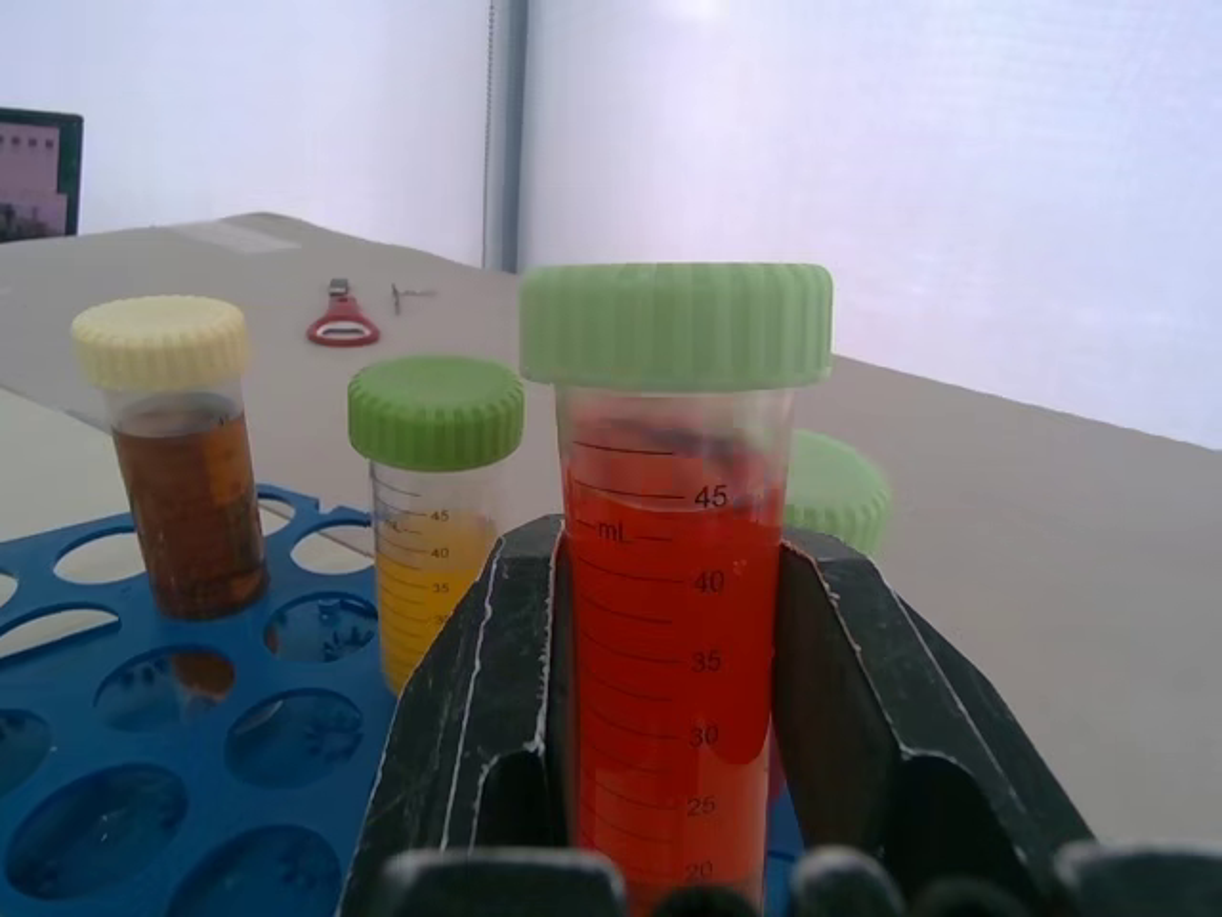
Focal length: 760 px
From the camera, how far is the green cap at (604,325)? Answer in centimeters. Estimated at 7.1 cm.
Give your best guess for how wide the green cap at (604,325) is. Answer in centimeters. About 1.1 cm.
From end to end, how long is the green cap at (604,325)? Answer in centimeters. Somewhere around 3.1 cm.
